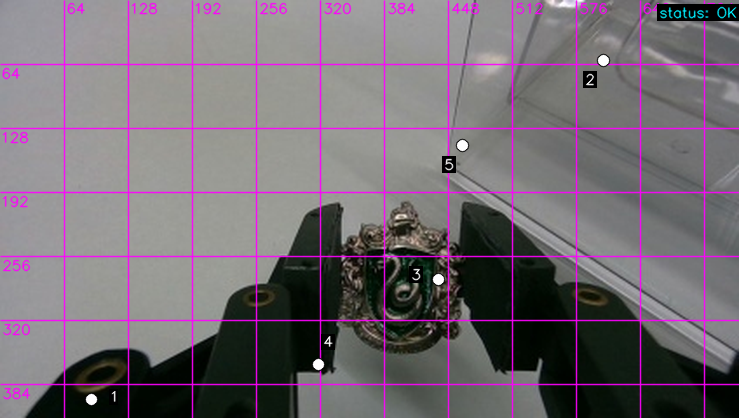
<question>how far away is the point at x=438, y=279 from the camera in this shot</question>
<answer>Somewhere near 8.2 cm.</answer>
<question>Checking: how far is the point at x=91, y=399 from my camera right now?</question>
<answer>It's 5.0 cm away.</answer>
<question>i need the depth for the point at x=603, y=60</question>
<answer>The point at x=603, y=60 sits about 20.6 cm away.</answer>
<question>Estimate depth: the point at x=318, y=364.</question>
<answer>Approximately 7.3 cm.</answer>
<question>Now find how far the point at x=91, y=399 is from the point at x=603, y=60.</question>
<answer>Around 25.2 cm, point to point.</answer>
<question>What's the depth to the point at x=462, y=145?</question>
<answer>Approximately 17.6 cm.</answer>
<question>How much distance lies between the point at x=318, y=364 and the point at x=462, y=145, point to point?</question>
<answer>The distance is about 13.0 cm.</answer>
